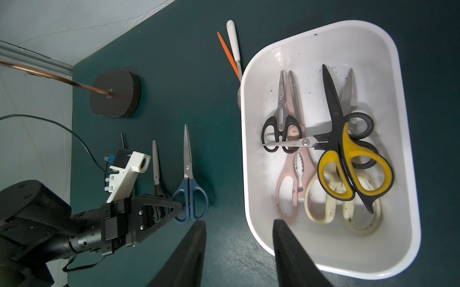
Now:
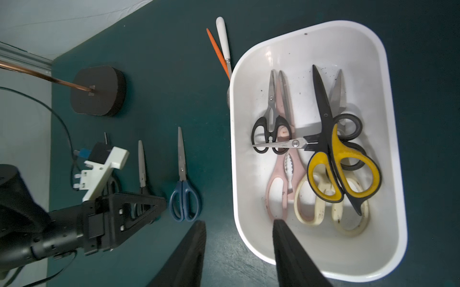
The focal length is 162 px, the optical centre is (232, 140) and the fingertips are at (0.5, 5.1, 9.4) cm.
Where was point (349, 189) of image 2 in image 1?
[360, 188]
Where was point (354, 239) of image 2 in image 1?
[366, 238]
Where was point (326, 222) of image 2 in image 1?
[337, 220]
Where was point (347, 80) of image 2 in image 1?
[358, 79]
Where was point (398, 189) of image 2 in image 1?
[410, 187]
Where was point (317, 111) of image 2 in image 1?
[328, 110]
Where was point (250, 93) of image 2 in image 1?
[260, 93]
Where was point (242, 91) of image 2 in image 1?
[252, 92]
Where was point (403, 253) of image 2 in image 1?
[416, 252]
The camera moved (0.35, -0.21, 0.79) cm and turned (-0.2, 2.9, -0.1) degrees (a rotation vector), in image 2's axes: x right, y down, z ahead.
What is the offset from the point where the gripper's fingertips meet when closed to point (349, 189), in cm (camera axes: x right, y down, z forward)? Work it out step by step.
In image 1: (360, 188)
Lens distortion: small
Without the rotation = (360, 188) rotated by (0.2, -2.9, 0.1) degrees = (347, 186)
Parallax in y = 186 − 189 = -3 px, too small to triangulate
Depth ≈ 18.0 cm
Right of the camera ≈ 13.1 cm
Down from the camera ≈ 5.1 cm
Offset = (right, down, depth) − fingertips = (13.1, 5.1, 18.0) − (0.5, 5.1, 9.4) = (12.6, 0.0, 8.6) cm
Is that point where the fingertips would close? no
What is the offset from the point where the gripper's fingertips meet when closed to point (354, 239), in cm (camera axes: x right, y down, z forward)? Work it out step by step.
In image 1: (366, 238)
Lens distortion: small
Without the rotation = (366, 238) rotated by (0.2, -2.9, 0.1) degrees = (352, 234)
Parallax in y = 234 − 239 = -5 px, too small to triangulate
Depth ≈ 19.3 cm
Right of the camera ≈ 14.7 cm
Down from the camera ≈ 11.1 cm
Offset = (right, down, depth) − fingertips = (14.7, 11.1, 19.3) − (0.5, 5.1, 9.4) = (14.2, 6.0, 9.9) cm
Is that point where the fingertips would close? no
